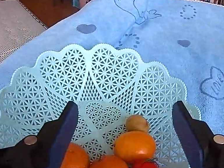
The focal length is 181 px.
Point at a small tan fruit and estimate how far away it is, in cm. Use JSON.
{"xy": [137, 123], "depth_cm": 19.7}
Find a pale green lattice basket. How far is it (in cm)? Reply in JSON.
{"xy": [73, 78], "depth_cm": 24.2}
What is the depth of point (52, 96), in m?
0.22
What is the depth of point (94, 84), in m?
0.25
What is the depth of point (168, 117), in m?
0.21
